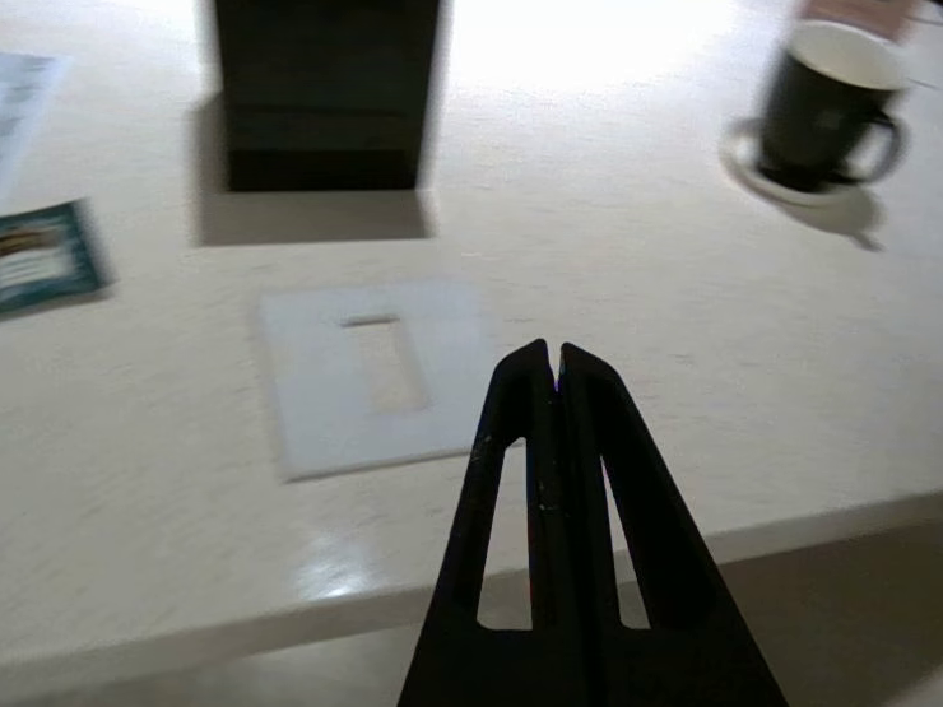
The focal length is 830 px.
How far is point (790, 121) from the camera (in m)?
0.595
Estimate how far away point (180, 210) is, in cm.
51.4
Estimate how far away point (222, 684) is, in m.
1.255
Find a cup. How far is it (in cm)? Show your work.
Location: (841, 75)
Endpoints: (820, 192), (856, 29)
Apparent span = sqrt((856 - 820)^2 + (192 - 29)^2) = 167 px
Physical span ≈ 11.8 cm
Depth = focal length * physical span / apparent span = 830 * 11.8 / 167 = 58.6 cm
